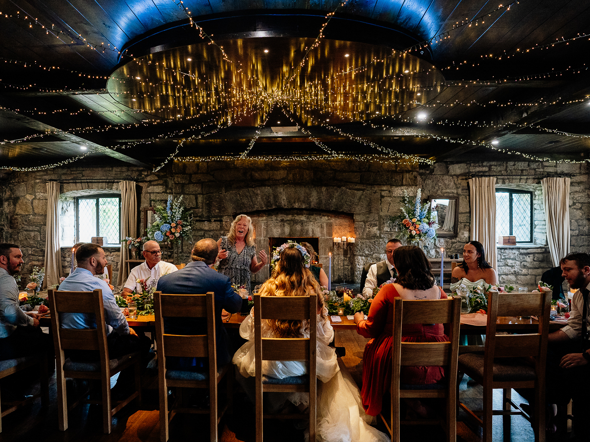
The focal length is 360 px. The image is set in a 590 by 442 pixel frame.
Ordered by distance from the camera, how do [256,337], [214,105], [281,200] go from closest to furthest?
[256,337] → [214,105] → [281,200]

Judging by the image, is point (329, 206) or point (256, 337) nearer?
point (256, 337)

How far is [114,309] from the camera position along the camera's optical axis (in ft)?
8.12

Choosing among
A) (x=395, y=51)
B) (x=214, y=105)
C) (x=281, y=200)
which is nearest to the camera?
(x=395, y=51)

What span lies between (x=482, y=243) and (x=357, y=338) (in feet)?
12.1

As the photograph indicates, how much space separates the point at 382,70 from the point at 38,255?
7790mm

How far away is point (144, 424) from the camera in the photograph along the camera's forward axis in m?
2.55

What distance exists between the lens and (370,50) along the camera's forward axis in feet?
8.52

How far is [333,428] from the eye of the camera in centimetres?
228

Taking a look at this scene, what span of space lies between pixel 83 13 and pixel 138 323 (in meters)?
2.24

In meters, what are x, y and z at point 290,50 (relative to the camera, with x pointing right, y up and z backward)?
(-0.04, 1.24, -2.60)

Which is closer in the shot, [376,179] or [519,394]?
[519,394]

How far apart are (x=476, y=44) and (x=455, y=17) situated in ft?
1.71

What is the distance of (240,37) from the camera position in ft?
7.74

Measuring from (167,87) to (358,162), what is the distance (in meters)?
4.31

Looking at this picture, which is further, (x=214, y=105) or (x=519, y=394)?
(x=214, y=105)

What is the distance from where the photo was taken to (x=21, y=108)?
11.8ft

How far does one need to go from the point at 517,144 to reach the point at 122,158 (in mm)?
6750

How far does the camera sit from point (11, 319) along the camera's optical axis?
2.52 m

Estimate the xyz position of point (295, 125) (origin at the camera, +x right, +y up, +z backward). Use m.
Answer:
(0.00, 1.33, -4.99)

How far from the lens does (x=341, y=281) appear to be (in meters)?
6.98

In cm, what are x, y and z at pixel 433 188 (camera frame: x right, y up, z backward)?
(274, 65, -713)

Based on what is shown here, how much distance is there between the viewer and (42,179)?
7431mm
